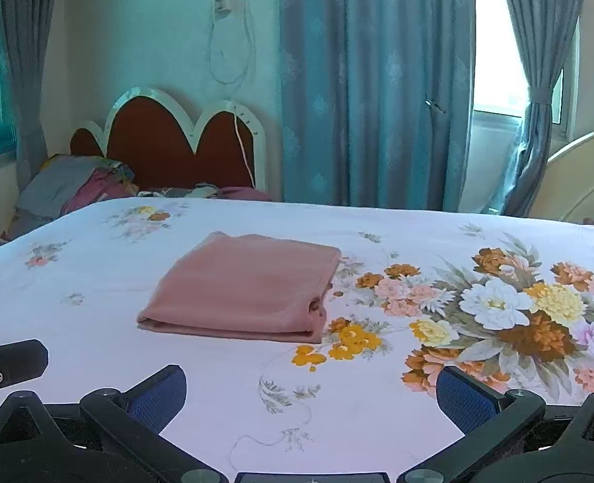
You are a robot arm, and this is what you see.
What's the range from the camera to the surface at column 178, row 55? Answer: 1775 mm
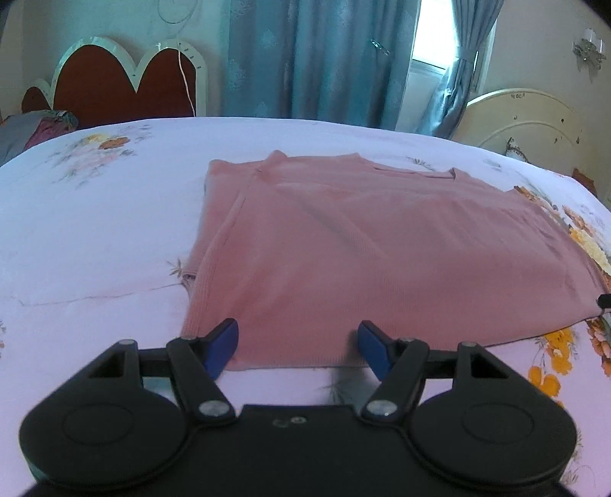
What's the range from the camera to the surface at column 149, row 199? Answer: 238 mm
